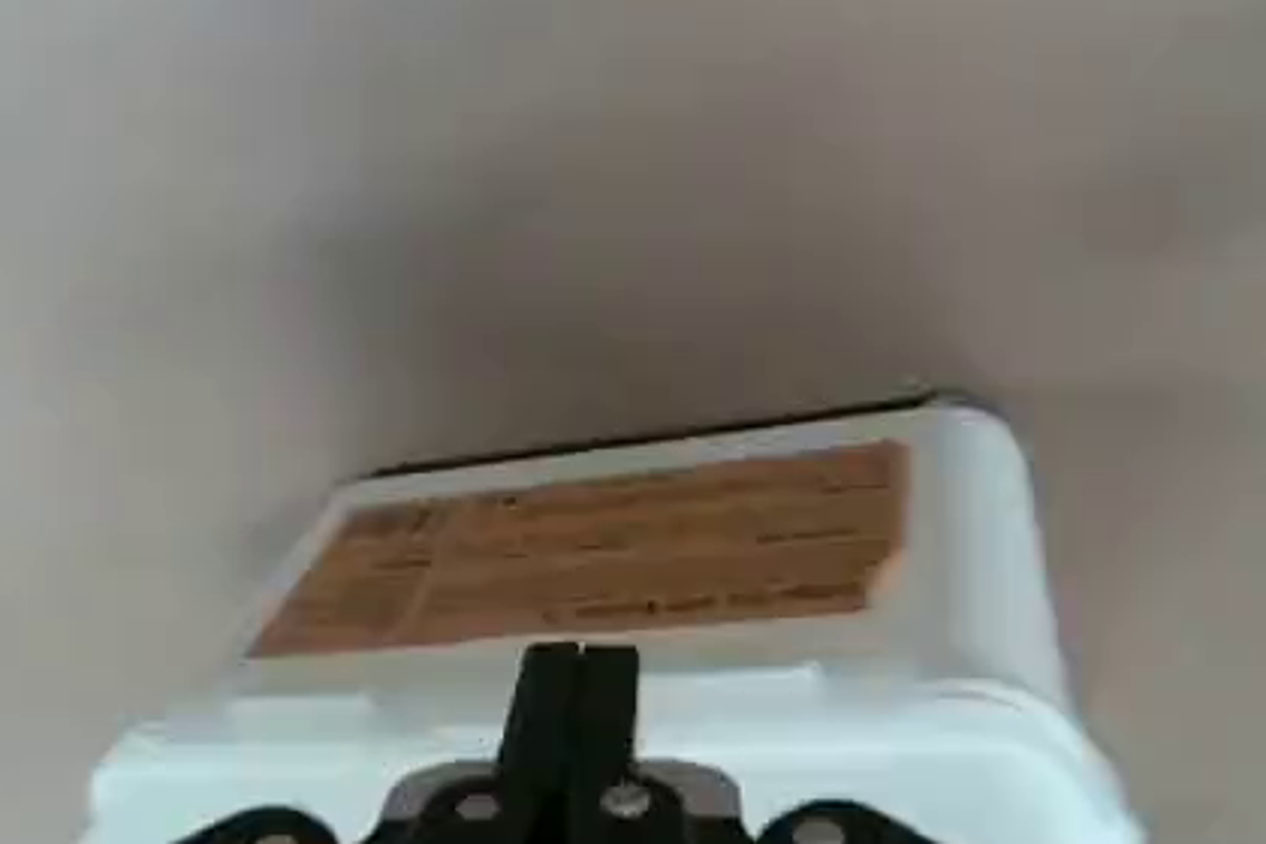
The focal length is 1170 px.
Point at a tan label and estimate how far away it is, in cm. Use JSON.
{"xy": [779, 535], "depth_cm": 26.0}
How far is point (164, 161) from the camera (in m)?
0.314
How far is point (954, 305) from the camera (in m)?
0.285
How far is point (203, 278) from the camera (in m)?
0.331
